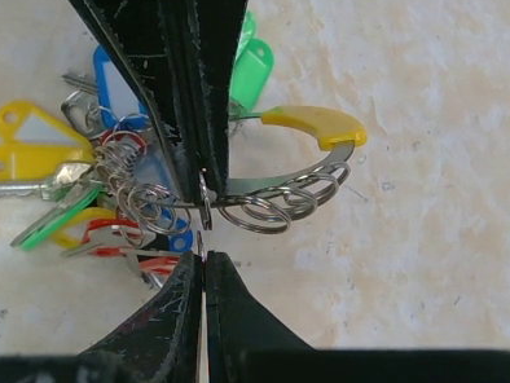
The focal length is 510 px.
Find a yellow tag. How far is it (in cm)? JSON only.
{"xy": [9, 162], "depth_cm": 23.1}
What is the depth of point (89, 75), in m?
0.25
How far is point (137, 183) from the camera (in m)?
0.22
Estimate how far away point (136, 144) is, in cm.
23.4
